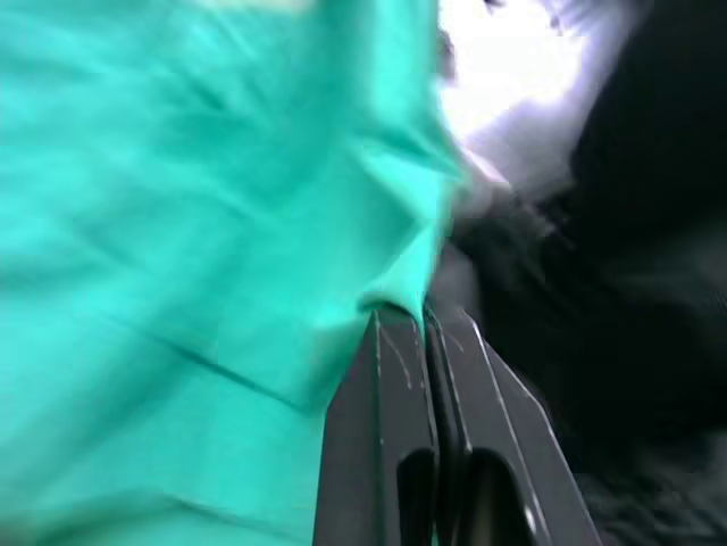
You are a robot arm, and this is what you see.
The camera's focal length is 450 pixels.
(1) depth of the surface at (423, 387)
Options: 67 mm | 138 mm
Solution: 67 mm
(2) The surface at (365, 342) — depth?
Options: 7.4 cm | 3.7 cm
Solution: 7.4 cm
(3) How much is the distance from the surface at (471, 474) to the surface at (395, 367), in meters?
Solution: 0.018 m
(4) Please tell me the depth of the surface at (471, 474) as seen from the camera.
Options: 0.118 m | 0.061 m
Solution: 0.061 m
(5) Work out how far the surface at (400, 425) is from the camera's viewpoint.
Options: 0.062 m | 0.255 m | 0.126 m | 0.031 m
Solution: 0.062 m
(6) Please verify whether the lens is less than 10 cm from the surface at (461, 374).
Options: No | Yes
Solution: Yes
